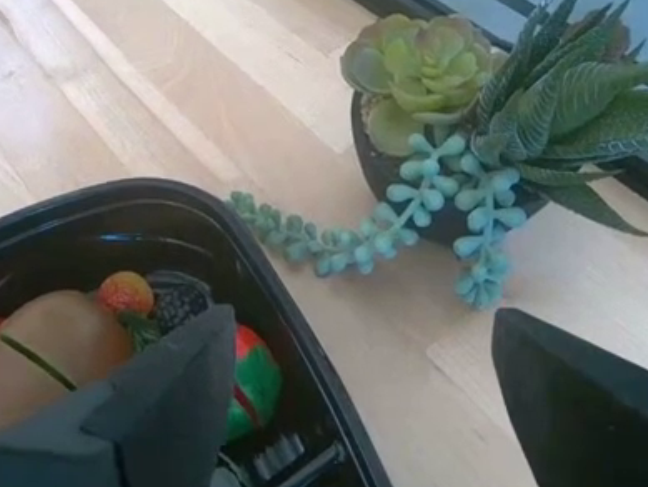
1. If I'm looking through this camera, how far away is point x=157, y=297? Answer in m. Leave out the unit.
0.235
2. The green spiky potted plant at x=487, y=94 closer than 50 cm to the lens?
Yep.
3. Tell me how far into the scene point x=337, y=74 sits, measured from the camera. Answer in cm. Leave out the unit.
33.0
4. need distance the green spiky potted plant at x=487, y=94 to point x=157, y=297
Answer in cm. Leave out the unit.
15.8
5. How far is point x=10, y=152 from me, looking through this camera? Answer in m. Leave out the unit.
0.299
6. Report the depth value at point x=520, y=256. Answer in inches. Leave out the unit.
10.3
